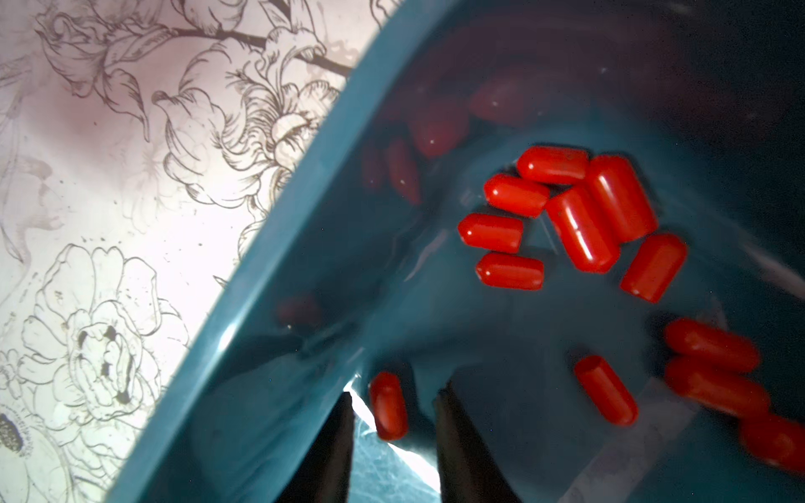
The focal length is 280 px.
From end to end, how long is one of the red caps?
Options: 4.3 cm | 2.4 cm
2.4 cm
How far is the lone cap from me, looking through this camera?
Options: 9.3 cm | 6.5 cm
9.3 cm
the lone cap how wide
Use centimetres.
1.1 cm
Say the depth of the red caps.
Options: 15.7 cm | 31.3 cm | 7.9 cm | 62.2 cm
7.9 cm
